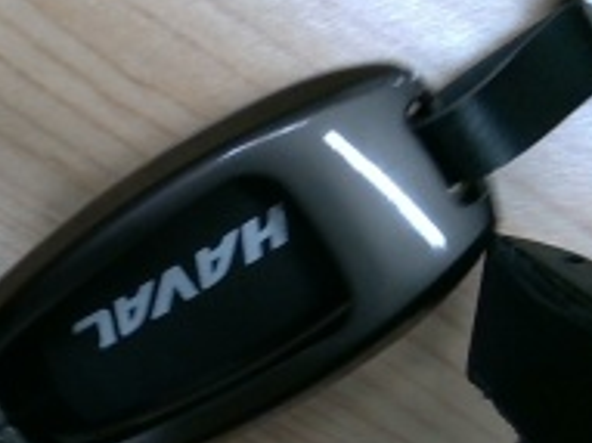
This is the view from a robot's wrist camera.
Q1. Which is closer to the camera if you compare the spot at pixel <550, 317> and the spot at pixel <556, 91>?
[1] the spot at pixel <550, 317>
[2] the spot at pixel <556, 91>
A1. 1

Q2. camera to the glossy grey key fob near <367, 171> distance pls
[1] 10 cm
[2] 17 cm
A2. 1

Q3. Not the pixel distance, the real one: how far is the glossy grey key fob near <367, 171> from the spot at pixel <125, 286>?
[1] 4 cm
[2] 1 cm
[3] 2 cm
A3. 1

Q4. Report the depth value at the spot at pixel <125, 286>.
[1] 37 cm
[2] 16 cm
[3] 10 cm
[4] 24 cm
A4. 3

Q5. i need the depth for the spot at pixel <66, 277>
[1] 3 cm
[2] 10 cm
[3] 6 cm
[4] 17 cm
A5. 2

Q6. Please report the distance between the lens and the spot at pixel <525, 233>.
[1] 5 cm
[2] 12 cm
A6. 2

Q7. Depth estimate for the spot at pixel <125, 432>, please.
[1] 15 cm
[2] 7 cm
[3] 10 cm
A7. 3

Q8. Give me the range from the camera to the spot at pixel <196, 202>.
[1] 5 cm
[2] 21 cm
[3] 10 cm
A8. 3

